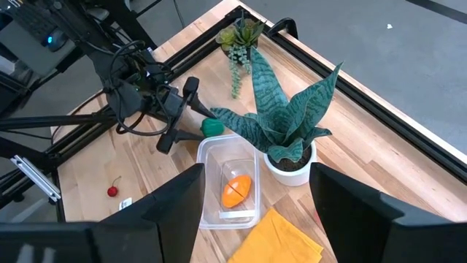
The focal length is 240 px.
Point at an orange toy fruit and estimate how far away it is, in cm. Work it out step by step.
Pixel: (236, 189)
Endpoints: (222, 204), (249, 177)
Apparent size = sqrt((249 - 222)**2 + (204 - 177)**2) = 38 px
Real size ~ 7.6 cm
Distance from the camera = focal length * real size / apparent size = 240 * 7.6 / 38 = 48.0 cm
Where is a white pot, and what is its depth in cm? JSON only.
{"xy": [294, 178], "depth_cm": 42.5}
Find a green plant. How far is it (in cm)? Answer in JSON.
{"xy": [290, 131], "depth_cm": 34.6}
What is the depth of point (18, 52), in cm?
96.7
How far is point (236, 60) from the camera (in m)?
0.62
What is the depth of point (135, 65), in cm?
48.3
